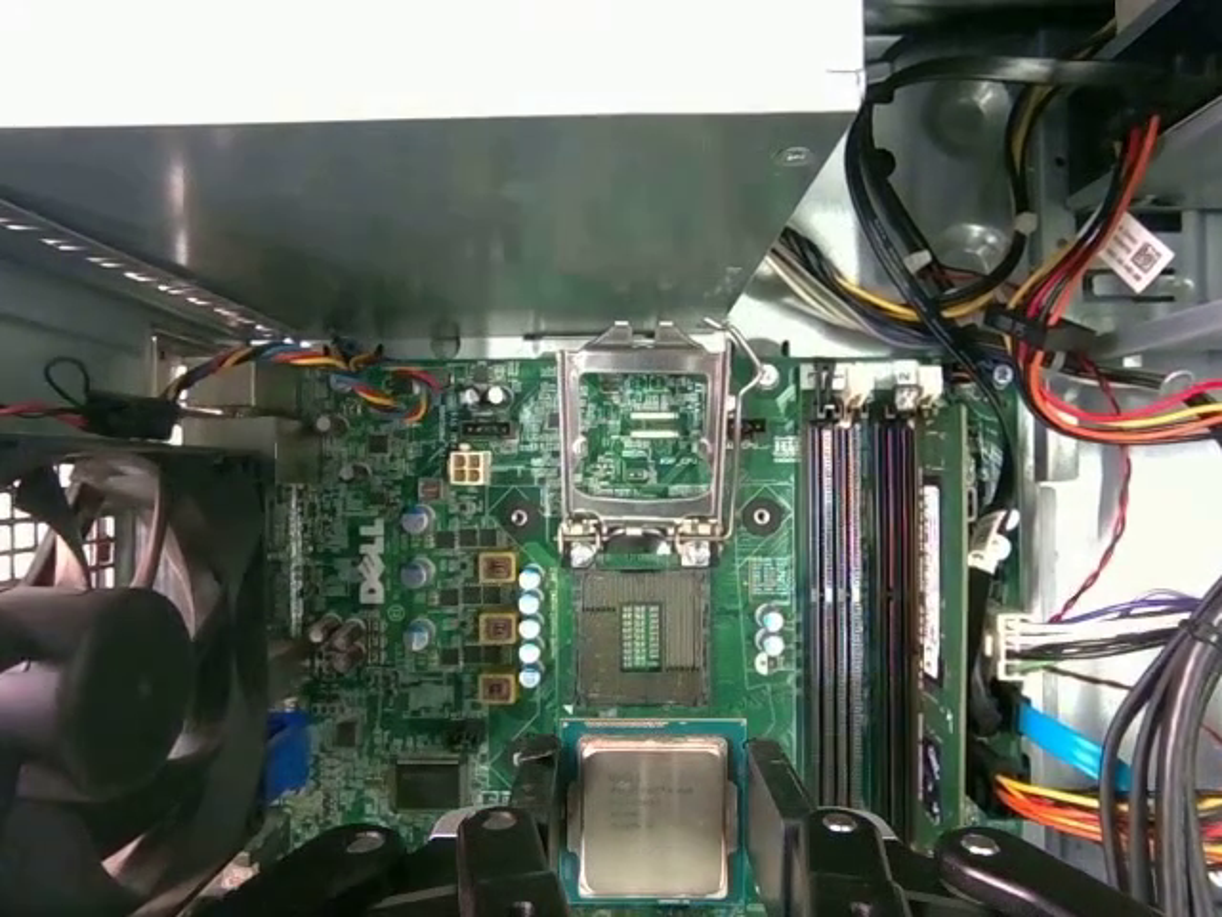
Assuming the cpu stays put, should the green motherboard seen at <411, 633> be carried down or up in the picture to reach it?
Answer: Down
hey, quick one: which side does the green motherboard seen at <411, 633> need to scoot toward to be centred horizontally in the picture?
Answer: Right
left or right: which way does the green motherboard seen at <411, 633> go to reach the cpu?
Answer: Right
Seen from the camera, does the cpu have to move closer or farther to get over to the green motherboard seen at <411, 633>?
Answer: Farther
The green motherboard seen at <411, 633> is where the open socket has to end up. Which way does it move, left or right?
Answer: Left
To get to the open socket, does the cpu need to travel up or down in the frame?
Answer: Up
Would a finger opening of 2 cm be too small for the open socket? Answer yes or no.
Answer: Yes
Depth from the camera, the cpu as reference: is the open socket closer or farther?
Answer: Farther
